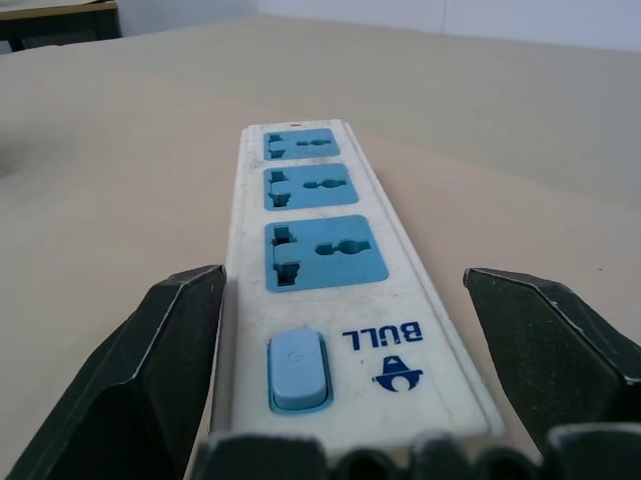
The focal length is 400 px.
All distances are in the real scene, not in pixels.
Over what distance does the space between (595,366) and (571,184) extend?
18.9 cm

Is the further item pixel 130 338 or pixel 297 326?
pixel 297 326

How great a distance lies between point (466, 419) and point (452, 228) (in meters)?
0.119

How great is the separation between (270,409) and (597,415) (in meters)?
0.056

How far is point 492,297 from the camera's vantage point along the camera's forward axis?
0.292 ft

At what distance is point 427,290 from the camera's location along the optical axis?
10.4 cm

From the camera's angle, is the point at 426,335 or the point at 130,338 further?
the point at 426,335

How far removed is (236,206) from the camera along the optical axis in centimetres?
14.2

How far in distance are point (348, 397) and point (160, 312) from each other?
4.0 cm

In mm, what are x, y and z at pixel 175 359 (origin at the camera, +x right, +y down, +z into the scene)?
(-24, 21, 68)

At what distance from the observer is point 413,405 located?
0.078 m

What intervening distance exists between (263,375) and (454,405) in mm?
39

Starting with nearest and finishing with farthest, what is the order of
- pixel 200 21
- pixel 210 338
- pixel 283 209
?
1. pixel 210 338
2. pixel 283 209
3. pixel 200 21

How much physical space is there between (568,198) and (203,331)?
0.652 feet

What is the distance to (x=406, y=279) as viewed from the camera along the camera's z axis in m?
0.108

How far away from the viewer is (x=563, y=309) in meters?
0.069

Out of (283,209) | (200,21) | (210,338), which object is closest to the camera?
(210,338)

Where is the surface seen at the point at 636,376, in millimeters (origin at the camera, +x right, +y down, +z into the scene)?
(47, 20, 57)

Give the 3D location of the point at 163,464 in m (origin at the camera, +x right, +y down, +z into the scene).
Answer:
(-0.024, 0.036, 0.063)

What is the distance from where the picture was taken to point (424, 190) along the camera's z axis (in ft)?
0.693

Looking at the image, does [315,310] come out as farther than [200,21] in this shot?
No

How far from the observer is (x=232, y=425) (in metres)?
0.076

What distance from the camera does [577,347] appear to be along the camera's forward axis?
63mm
